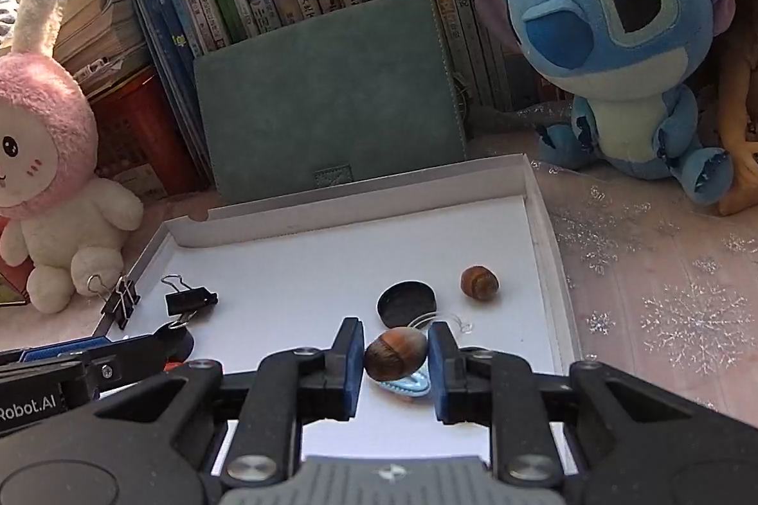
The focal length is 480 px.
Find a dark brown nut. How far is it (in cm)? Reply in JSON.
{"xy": [393, 362], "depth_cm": 13.7}
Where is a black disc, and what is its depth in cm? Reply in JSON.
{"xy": [406, 304], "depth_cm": 26.9}
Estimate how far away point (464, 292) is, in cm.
26.5
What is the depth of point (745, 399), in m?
0.168
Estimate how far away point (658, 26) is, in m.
0.217
